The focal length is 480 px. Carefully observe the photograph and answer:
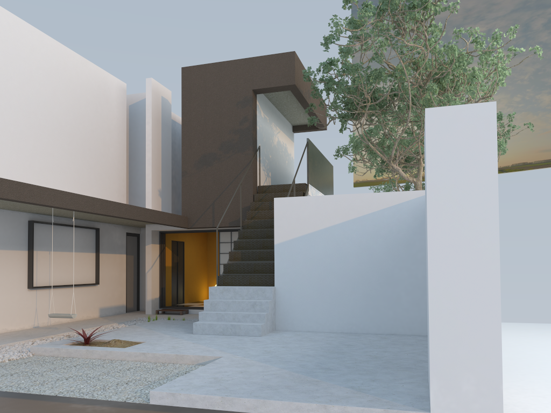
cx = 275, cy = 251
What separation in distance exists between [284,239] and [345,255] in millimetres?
1074

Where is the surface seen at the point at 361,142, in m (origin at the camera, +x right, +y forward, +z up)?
(1.95, 10.75, 2.47)

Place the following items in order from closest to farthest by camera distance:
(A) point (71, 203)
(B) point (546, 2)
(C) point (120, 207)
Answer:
(A) point (71, 203) < (C) point (120, 207) < (B) point (546, 2)

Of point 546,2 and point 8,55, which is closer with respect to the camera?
point 8,55

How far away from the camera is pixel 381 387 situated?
420cm

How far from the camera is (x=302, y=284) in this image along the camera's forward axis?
25.9ft

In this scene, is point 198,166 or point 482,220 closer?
point 482,220

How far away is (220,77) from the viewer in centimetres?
1079

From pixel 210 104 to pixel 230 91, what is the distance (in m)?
0.54

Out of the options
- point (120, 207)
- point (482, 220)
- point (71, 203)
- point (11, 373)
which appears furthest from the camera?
point (120, 207)

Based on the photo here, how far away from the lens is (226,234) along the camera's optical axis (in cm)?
1148

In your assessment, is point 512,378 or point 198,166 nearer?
point 512,378

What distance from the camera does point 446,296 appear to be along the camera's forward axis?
3453 millimetres

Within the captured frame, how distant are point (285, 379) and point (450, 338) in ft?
5.59

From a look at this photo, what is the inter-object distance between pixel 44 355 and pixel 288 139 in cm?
907

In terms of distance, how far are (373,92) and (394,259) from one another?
380cm

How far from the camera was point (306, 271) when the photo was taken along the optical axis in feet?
25.9

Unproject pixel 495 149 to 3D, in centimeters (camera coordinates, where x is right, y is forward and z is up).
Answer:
(157, 339, 72)

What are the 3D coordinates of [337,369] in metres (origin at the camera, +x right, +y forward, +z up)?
(0.64, 4.93, -1.23)

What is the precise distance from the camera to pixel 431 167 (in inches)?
138

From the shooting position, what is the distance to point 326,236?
781cm

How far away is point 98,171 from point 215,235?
4426 millimetres

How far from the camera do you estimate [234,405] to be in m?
3.91
